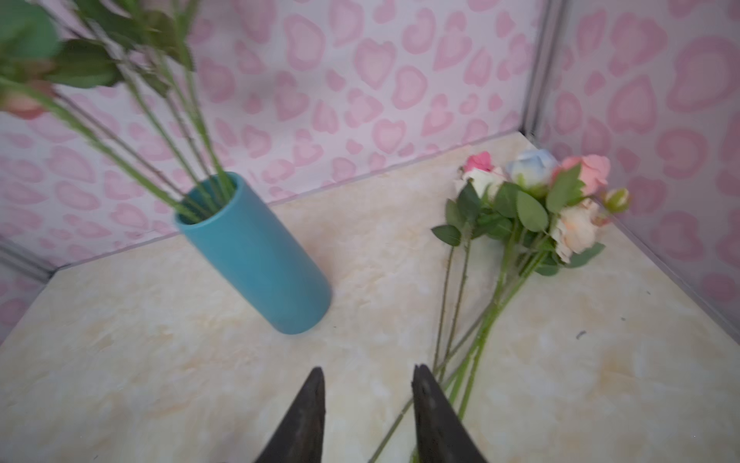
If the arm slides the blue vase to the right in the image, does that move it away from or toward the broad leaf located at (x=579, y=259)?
Toward.
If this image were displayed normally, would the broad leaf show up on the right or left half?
Right.
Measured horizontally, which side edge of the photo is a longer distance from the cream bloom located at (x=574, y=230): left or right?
Left.
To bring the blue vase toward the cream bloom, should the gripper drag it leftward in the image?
No.
